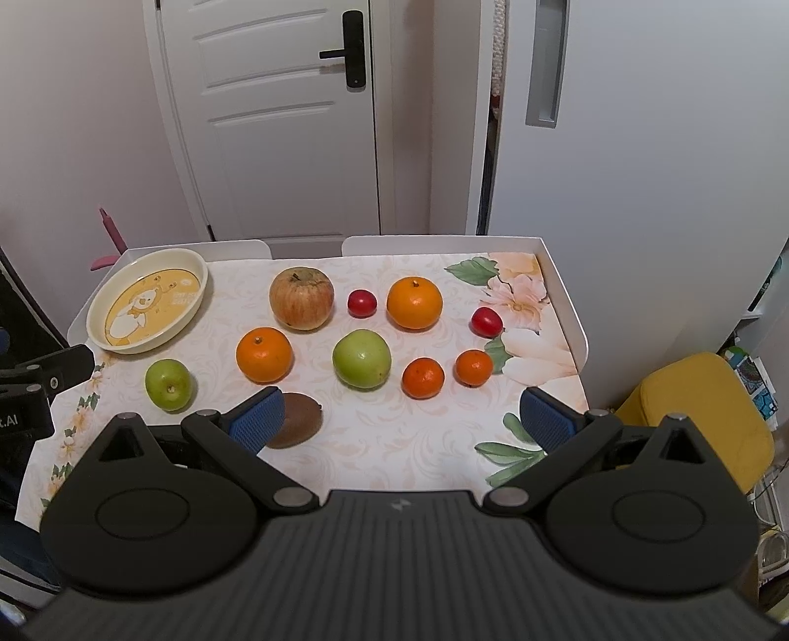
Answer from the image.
What's the grasp width for the green apple seen at (x=360, y=357)? A rough figure will do. -> Around 55 mm
Tell me which of the green apple seen at (x=360, y=357) and the yellow stool seen at (x=699, y=386) sits nearer to the lens. -> The green apple
Depth to the white bowl seen at (x=135, y=312), please. A rough figure will do. -> Around 422 mm
How far is the kiwi seen at (x=302, y=410) from where the picture was taken? A rough figure will do. -> Around 303 mm
Can you measure the green apple seen at (x=360, y=357) to the yellow stool seen at (x=699, y=386)? A rough figure will do. -> Around 867 mm
